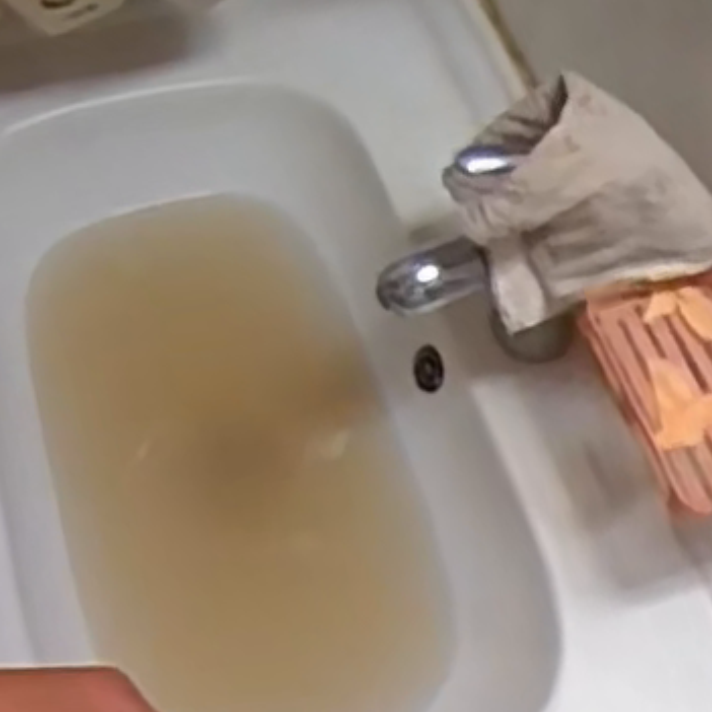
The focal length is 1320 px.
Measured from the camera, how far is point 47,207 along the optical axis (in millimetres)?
853

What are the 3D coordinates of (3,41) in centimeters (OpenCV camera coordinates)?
(-24.5, -21.8, 88.9)

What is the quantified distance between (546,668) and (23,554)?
0.298m

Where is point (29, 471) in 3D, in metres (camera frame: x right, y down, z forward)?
(-0.189, 0.067, 0.761)

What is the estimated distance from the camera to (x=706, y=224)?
695mm

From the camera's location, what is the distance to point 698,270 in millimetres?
709

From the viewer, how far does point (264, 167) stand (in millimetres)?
895

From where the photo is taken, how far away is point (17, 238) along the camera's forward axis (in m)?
0.847

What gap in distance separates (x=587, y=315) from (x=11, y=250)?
14.83 inches

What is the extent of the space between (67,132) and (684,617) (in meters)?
0.480

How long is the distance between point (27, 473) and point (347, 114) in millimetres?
328

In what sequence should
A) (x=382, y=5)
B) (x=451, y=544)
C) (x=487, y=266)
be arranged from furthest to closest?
(x=382, y=5)
(x=451, y=544)
(x=487, y=266)

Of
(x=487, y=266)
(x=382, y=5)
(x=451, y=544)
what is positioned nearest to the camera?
(x=487, y=266)

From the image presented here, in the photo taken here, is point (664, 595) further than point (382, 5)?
No

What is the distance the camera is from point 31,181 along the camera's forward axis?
84.7 cm

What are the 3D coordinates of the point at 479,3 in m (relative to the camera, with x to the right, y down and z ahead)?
(0.086, -0.245, 0.906)

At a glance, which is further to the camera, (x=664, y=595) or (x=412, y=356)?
(x=412, y=356)

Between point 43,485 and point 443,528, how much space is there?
24.6cm

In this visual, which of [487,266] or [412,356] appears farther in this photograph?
[412,356]

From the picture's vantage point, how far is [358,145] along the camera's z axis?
0.899 metres

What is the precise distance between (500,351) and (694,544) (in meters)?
0.158

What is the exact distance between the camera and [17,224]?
33.31 inches

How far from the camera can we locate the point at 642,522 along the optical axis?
2.521ft
